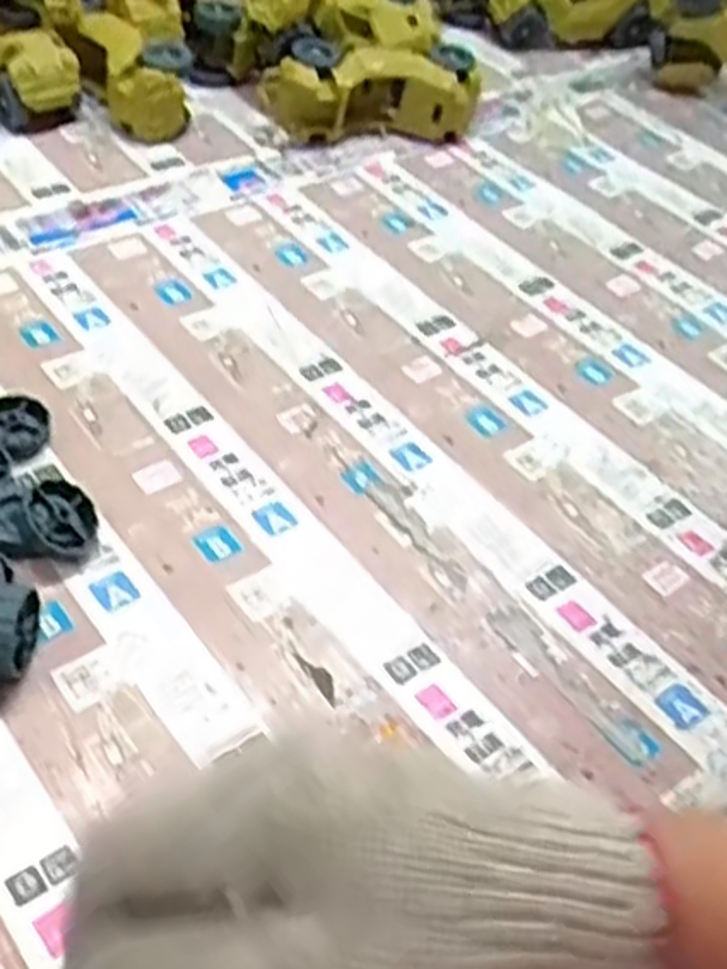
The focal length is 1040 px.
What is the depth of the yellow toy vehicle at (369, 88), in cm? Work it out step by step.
Edges: (256, 92), (480, 92)
Actual span ≈ 16.8 cm
Span in pixels = 480 - 256 = 224 px
Distance = focal length × actual span / span in pixels = 1040 × 16.8 / 224 = 78.0 cm
